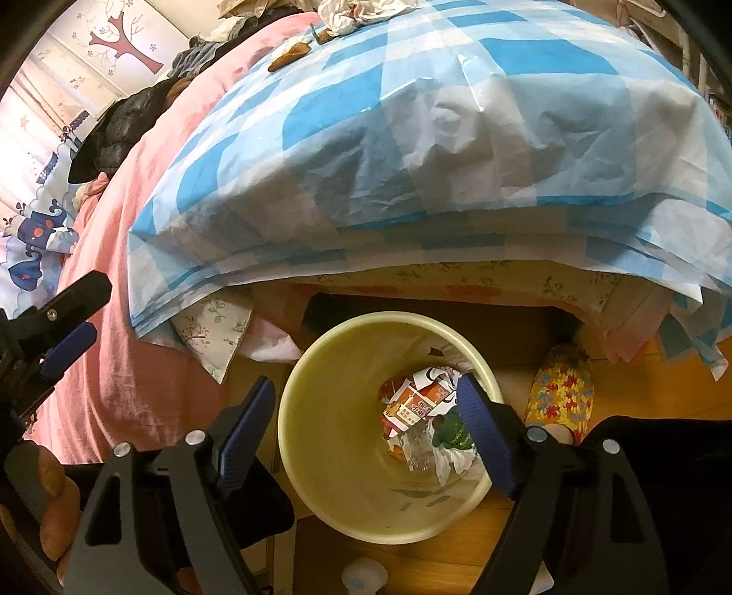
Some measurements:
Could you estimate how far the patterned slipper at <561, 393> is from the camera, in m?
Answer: ~0.308 m
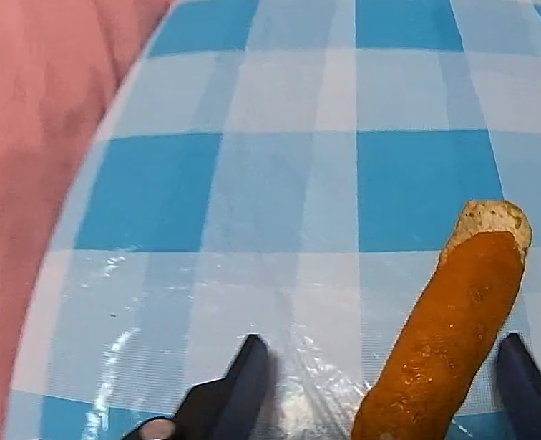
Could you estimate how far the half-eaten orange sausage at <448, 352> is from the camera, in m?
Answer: ~0.102 m
